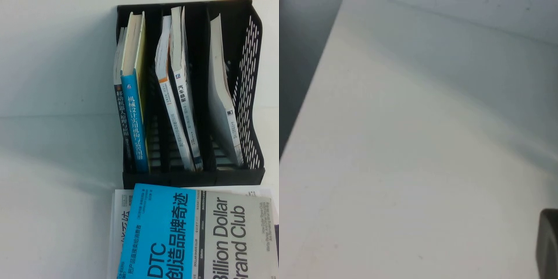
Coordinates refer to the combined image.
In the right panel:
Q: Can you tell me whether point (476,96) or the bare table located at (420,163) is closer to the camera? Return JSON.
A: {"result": "bare table located at (420,163)"}
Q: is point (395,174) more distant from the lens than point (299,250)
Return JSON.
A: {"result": true}
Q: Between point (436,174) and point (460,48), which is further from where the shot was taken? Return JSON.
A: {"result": "point (460,48)"}
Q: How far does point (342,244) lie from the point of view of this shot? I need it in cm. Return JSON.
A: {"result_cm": 33.8}
